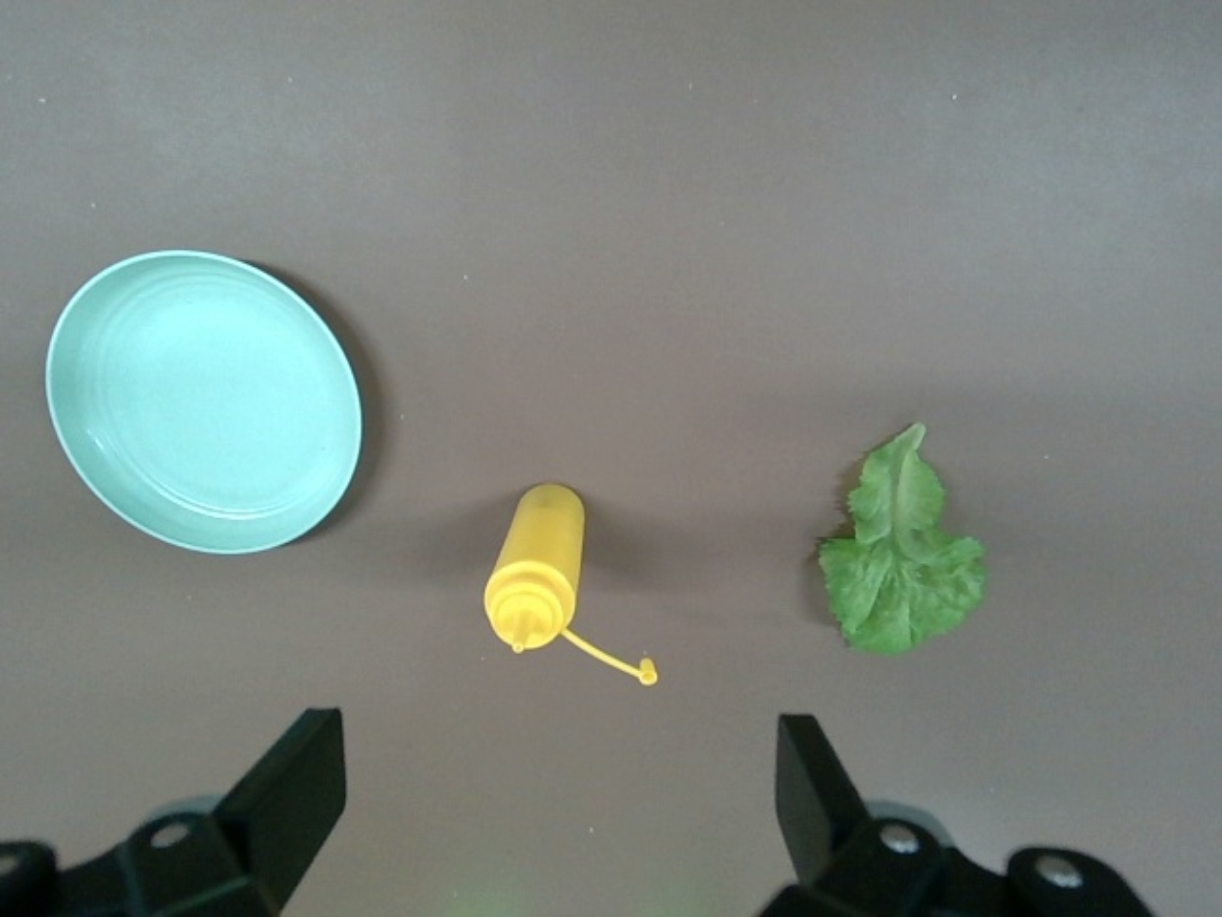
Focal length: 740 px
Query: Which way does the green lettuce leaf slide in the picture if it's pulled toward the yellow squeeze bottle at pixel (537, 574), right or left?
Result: left
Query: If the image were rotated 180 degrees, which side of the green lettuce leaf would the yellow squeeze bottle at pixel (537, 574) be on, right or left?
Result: right
